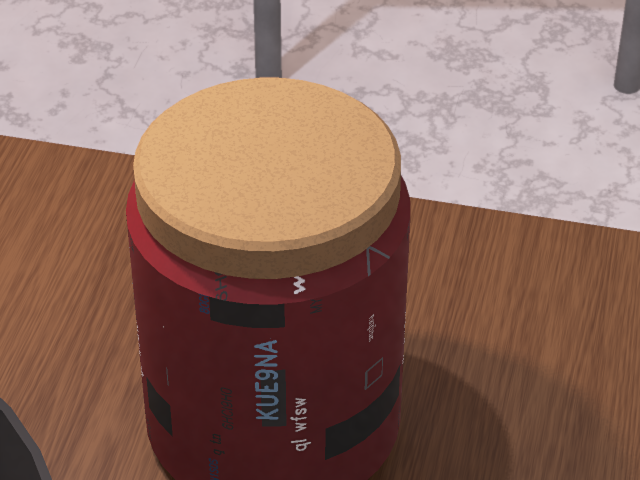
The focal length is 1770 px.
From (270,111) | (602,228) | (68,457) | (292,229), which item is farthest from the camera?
(602,228)

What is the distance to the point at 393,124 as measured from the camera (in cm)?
182.7

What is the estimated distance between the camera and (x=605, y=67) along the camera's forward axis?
6.232 ft

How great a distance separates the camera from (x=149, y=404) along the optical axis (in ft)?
1.921

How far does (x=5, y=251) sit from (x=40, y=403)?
0.269 feet

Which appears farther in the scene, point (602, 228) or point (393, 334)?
point (602, 228)

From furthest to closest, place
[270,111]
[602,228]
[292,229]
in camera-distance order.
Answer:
[602,228]
[270,111]
[292,229]

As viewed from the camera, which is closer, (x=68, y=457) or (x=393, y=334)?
(x=393, y=334)

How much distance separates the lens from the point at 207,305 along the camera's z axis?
0.523 metres

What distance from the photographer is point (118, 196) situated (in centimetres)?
70.8

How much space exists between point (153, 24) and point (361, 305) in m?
1.459

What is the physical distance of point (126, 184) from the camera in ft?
2.342

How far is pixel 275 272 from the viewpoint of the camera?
514mm

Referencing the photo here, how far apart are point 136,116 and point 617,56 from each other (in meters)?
0.523

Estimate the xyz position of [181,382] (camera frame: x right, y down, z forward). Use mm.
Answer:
(-43, 45, 554)

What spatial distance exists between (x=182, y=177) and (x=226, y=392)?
6.9cm

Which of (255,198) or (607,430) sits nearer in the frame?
(255,198)

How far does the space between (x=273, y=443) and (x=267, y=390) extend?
0.97 inches

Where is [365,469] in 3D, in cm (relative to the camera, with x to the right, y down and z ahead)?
(1.5, 7.6, 58.8)

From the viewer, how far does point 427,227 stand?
695mm

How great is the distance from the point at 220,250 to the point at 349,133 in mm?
62

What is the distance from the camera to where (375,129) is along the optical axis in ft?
1.791

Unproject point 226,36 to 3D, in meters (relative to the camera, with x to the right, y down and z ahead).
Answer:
(-0.102, -0.223, 1.939)
